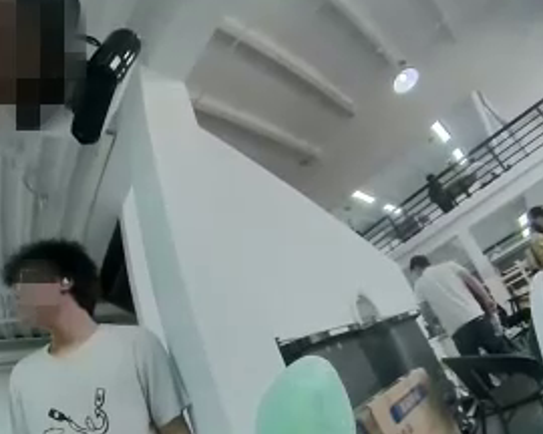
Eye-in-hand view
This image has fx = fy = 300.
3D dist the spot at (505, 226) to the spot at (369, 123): 332.6 centimeters
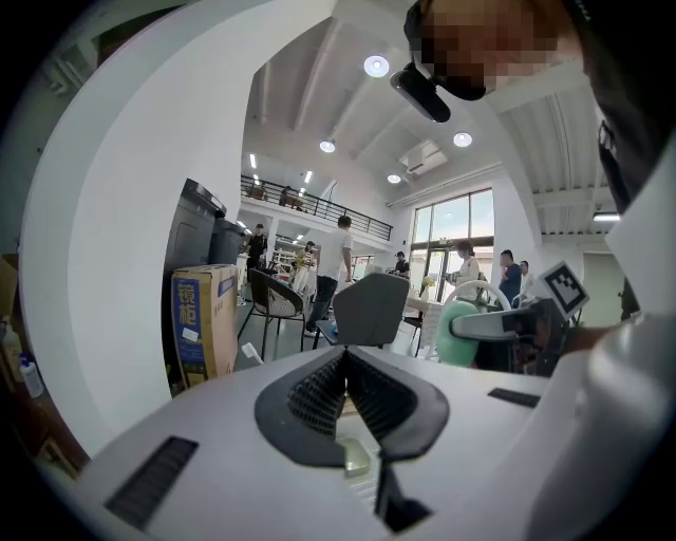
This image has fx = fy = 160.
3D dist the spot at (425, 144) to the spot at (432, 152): 37.1 centimeters
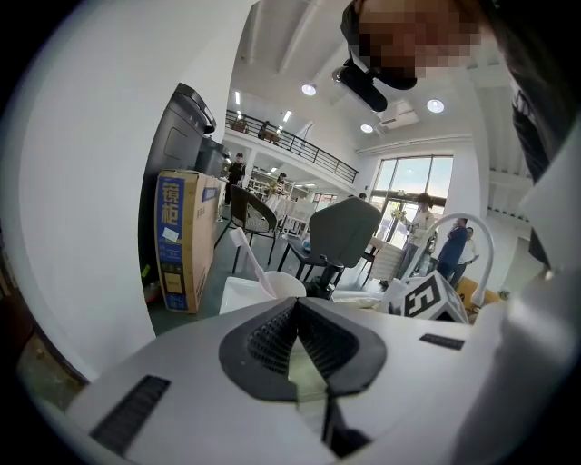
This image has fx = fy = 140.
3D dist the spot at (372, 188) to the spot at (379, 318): 611.2 centimeters
